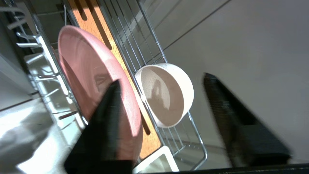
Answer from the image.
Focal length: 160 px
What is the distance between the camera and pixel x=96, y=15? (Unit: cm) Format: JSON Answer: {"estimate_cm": 26.4}
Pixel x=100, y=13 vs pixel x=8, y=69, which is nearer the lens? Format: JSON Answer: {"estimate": "pixel x=100, y=13"}
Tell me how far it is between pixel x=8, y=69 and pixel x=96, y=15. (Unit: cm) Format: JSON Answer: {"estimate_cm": 29.4}
